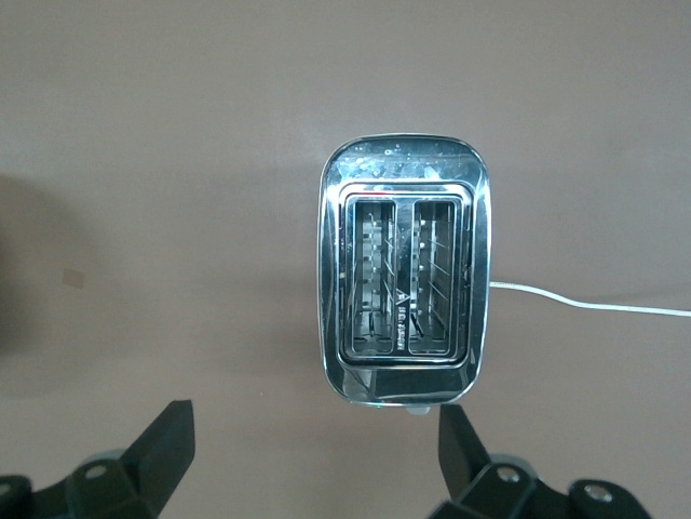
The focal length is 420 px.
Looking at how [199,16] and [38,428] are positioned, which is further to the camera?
[38,428]

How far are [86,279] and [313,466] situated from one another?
40.9cm

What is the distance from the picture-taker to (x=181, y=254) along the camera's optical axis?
560 mm

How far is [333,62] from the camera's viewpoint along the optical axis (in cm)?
52.5

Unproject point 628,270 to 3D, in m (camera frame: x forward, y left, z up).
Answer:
(0.547, -0.370, -0.013)

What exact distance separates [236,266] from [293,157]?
16.3 centimetres

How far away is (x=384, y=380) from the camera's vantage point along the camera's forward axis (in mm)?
385

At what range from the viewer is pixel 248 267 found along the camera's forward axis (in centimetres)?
56.0

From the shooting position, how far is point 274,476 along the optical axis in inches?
23.46

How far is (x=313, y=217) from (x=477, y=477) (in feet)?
1.513

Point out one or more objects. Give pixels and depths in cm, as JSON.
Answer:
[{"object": "toaster", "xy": [406, 269], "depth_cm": 37.4}]

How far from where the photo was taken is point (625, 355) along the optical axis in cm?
56.1

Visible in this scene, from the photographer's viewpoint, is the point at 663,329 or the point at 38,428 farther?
the point at 38,428

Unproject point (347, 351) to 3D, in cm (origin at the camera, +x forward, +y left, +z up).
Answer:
(38.3, 0.1, -8.3)

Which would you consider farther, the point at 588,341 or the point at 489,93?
the point at 588,341

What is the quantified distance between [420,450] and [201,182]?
0.474 metres

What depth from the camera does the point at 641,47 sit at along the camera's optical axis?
1.681 ft

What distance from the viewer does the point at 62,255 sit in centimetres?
56.4
